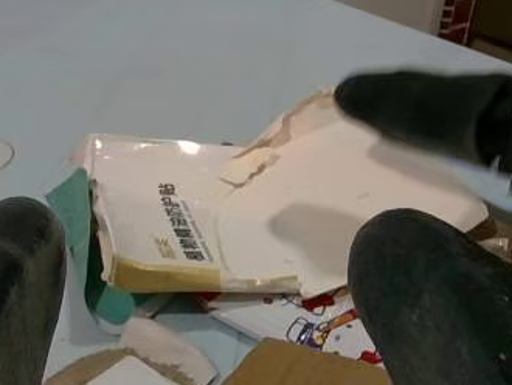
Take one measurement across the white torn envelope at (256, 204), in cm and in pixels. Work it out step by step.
True size ≈ 15.3 cm
Edge pixels: (98, 235), (442, 170)
Size in pixels = √((442 - 98)² + (235 - 170)²) = 350 px
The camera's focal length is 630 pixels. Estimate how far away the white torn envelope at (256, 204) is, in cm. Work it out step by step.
Distance = focal length × true size / size in pixels = 630 × 15.3 / 350 = 27.5 cm
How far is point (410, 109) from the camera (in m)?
0.23
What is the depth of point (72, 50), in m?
0.51
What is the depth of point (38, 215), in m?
0.10
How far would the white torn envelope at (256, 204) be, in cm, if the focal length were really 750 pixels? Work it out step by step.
Distance = focal length × true size / size in pixels = 750 × 15.3 / 350 = 32.8 cm
